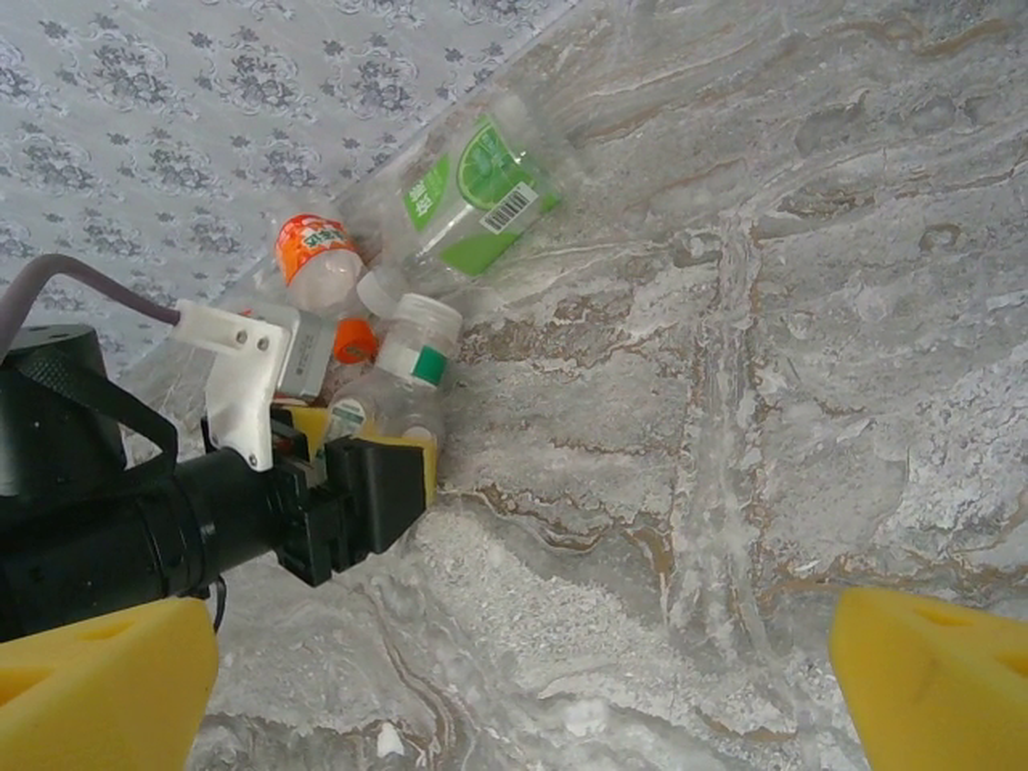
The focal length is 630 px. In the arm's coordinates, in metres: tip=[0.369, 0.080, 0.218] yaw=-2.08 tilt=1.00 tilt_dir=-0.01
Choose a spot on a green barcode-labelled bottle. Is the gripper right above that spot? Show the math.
Green barcode-labelled bottle: at (482, 193)
Going straight down, the gripper lands at: (833, 626)
Gap right in the image ≈ -0.124 m
Gap up in the image ≈ 0.230 m
Image right, in the arm's axes = (cos(yaw), sin(yaw)) = (cos(-2.08), sin(-2.08)) = (-0.487, -0.873)
Image up, in the arm's axes = (-sin(yaw), cos(yaw)) = (0.873, -0.487)
Move = gap right × image right + gap up × image up = -0.124 × (-0.487, -0.873) + 0.230 × (0.873, -0.487) = (0.261, -0.004) m
Target = tip + move = (0.369, 0.080) + (0.261, -0.004) = (0.630, 0.076) m
Distance to move = √(0.261² + (-0.004)²) = 0.261 m
Lined up (within 0.02 m)? 0.261 ≥ 0.02, so no
